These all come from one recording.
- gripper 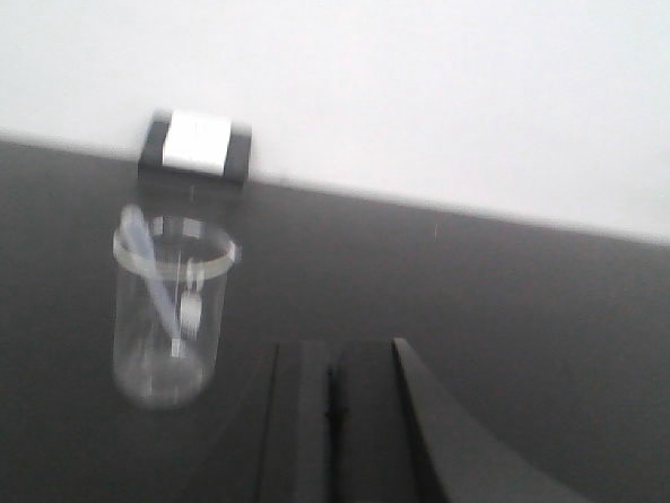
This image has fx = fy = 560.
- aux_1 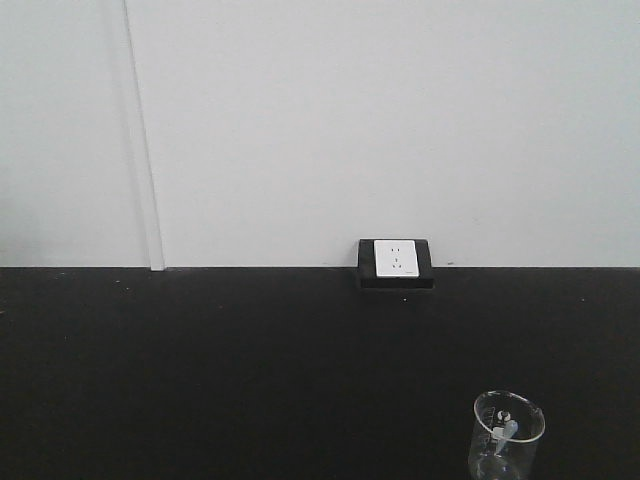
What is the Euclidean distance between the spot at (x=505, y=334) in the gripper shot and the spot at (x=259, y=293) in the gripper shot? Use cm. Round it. Roughly 24 cm.
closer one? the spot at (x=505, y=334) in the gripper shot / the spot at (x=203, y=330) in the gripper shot The spot at (x=203, y=330) in the gripper shot.
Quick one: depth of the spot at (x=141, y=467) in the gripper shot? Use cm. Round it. Roughly 32 cm.
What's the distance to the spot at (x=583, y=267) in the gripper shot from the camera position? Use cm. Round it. Roughly 76 cm.
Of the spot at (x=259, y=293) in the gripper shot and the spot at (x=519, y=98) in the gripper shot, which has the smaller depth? The spot at (x=259, y=293) in the gripper shot.
